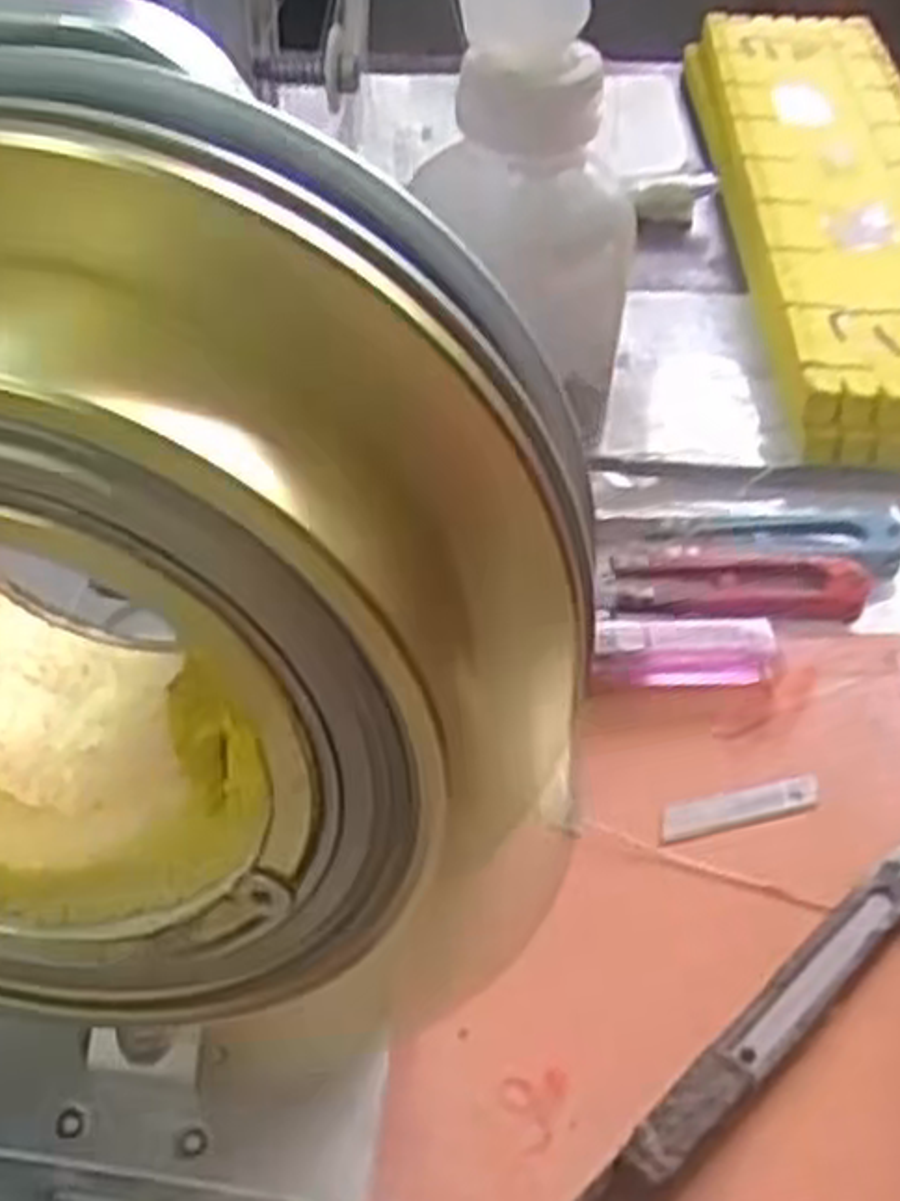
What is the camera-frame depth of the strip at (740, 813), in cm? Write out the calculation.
Edge pixels: (660, 828), (819, 788)
Real span across the view: about 3.8 cm
Apparent span = sqrt((819 - 660)^2 + (828 - 788)^2) = 164 px
Focal length: about 1390 px
Distance from the camera = focal length * real span / apparent span = 1390 * 3.8 / 164 = 32.2 cm
